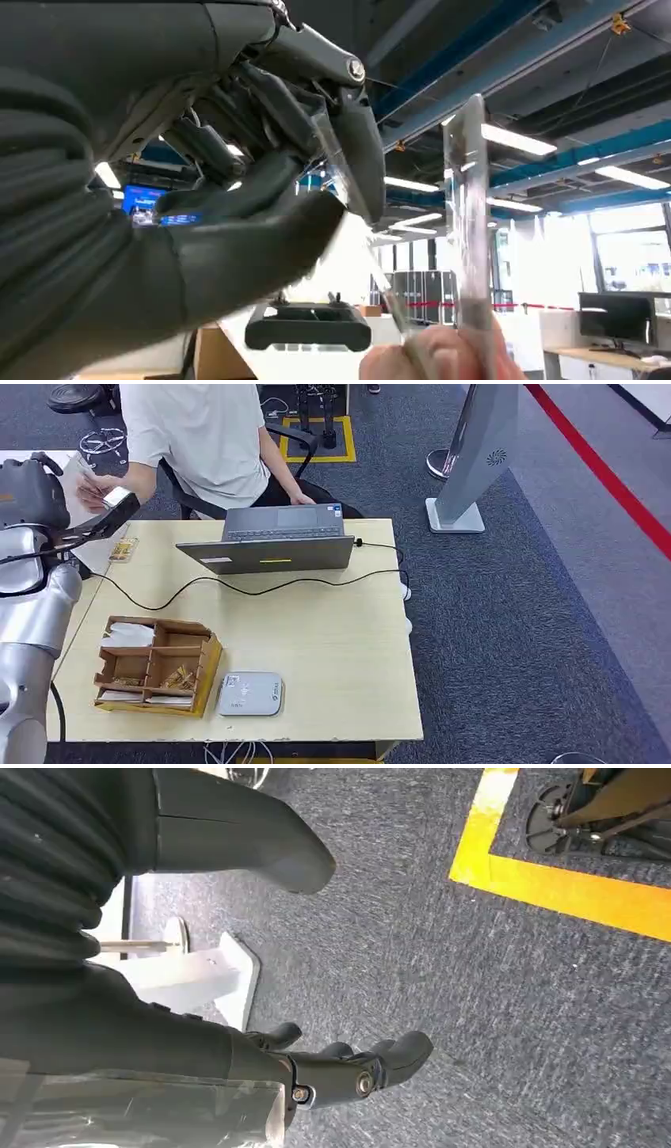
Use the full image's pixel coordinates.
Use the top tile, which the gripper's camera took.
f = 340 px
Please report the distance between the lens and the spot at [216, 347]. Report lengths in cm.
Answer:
74 cm from the camera.
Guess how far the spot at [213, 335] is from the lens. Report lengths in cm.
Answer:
Maybe 75 cm.
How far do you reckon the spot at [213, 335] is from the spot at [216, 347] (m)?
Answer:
Approximately 0.03 m.
